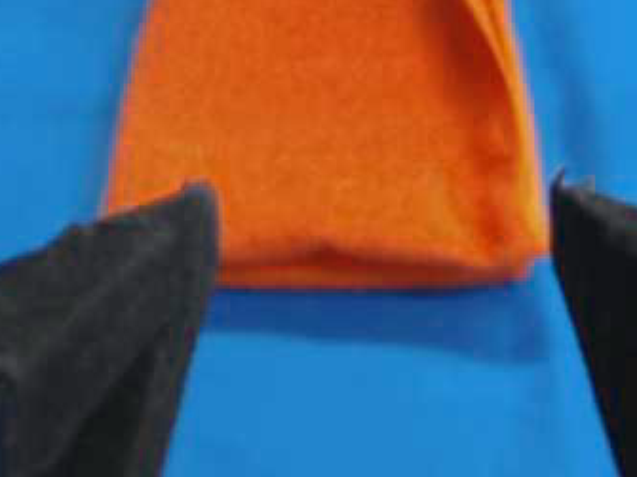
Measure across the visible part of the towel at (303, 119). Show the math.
True size ≈ 14.8 cm
Endpoints: (120, 115), (533, 125)
Size in pixels = √((533 - 120)² + (125 - 115)²) = 413 px
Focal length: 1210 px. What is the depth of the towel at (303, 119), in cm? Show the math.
Depth = focal length × true size / size in pixels = 1210 × 14.8 / 413 = 43.4 cm
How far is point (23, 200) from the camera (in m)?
0.424
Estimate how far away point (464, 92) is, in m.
0.448
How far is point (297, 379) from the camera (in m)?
0.380
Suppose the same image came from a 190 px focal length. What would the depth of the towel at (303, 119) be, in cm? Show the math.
Depth = focal length × true size / size in pixels = 190 × 14.8 / 413 = 6.8 cm
